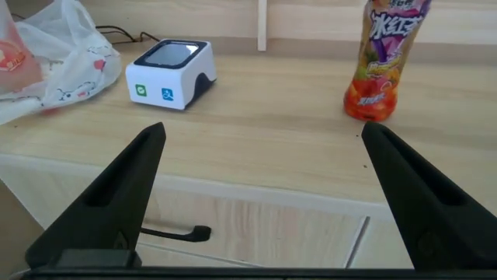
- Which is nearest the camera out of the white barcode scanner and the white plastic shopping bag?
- The white barcode scanner
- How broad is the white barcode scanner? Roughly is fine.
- 5 inches
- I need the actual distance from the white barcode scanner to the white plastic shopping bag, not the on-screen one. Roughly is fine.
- 15 inches
